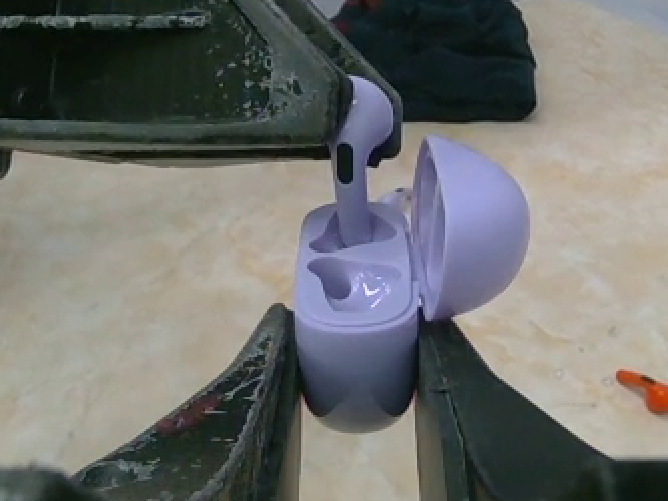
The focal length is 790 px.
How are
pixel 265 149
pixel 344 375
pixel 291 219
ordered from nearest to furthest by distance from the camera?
pixel 344 375
pixel 265 149
pixel 291 219

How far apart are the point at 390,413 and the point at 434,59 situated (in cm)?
53.6

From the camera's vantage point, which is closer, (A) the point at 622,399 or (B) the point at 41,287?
(A) the point at 622,399

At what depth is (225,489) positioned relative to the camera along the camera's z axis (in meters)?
0.071

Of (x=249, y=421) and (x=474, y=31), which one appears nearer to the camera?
(x=249, y=421)

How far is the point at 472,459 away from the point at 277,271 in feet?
1.292

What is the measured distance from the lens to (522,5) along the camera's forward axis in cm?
85.6

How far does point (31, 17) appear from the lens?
159 mm

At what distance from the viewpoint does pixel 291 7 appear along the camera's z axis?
15.9 centimetres

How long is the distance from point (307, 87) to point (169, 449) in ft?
0.234

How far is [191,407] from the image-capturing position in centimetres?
9.9

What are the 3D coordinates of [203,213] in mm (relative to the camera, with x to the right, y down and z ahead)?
(-85, -25, 527)

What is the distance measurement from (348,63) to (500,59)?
529 millimetres

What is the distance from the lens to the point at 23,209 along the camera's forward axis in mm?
542

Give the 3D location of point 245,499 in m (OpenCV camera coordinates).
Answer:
(-0.008, 0.024, 0.078)

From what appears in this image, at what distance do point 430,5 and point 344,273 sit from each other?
0.570 meters

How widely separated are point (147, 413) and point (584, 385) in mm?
212

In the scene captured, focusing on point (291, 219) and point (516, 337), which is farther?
point (291, 219)

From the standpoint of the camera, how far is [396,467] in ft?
1.145

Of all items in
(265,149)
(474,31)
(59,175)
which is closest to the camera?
(265,149)

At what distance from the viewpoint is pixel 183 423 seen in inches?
3.67

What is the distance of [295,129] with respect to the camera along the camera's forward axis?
13.6 cm

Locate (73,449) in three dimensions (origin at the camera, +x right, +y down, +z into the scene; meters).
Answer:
(-0.117, 0.090, 0.368)
